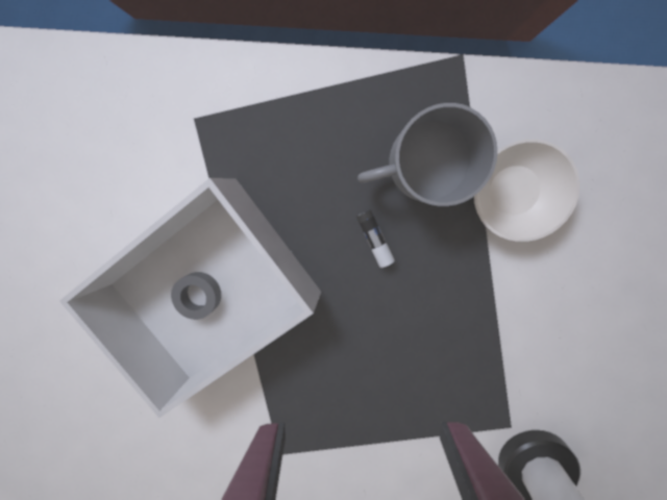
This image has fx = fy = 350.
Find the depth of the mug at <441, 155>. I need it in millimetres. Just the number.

387

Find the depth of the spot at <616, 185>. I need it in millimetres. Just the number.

384

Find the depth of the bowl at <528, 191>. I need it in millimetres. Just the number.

386

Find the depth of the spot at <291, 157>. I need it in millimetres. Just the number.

404

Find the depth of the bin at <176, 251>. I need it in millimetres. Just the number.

433

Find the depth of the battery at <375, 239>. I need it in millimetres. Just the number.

395

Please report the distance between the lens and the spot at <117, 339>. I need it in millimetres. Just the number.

406

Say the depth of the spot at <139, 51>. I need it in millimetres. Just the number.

399

